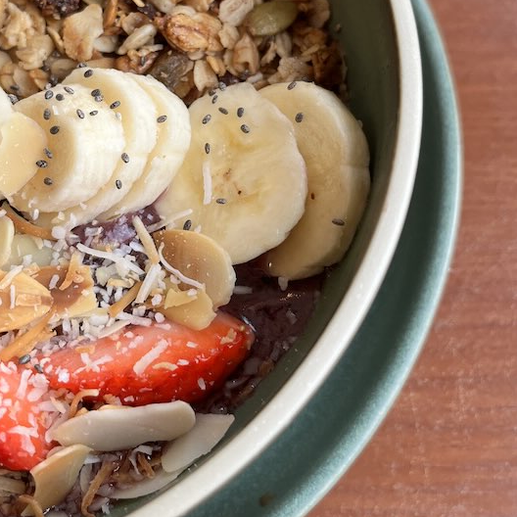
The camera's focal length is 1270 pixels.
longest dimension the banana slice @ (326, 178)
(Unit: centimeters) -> 3.3
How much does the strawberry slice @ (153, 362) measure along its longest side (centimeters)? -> 3.6
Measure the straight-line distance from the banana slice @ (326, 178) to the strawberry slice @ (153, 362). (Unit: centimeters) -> 4.5
